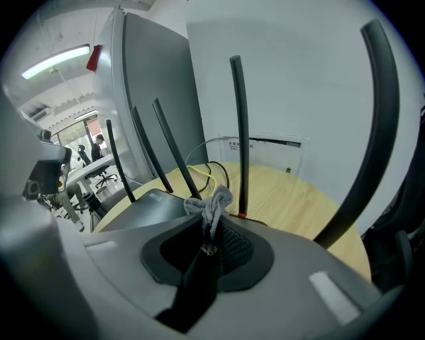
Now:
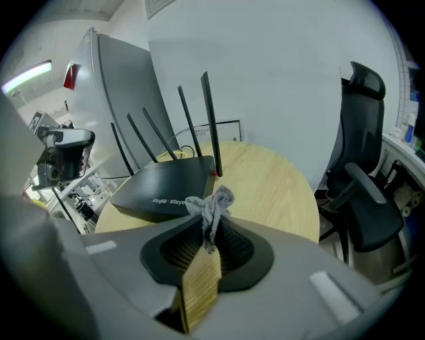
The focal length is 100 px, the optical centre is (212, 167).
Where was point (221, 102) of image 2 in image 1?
[280, 112]
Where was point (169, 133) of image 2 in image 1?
[200, 137]
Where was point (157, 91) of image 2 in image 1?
[192, 86]
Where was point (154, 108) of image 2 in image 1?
[186, 106]
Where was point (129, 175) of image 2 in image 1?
[141, 182]
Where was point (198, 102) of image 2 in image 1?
hidden
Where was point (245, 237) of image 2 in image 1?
on the gripper
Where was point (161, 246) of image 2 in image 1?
on the gripper
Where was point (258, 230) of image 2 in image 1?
on the gripper
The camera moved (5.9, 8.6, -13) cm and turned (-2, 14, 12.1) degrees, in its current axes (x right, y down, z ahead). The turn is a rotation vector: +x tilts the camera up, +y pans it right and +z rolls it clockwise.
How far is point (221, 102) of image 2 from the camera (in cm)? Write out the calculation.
Match in image 1: (280, 112)
Lens distortion: too large to triangulate
Depth by eye ≈ 40.6 cm
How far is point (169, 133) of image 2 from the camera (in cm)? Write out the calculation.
Match in image 1: (200, 137)
Lens distortion: small
Without the rotation = (200, 137) rotated by (2, -14, -12.1) degrees = (167, 137)
Shift in y = 137 − 133 = 4 px, too small to triangulate
Depth by eye ≈ 77.3 cm
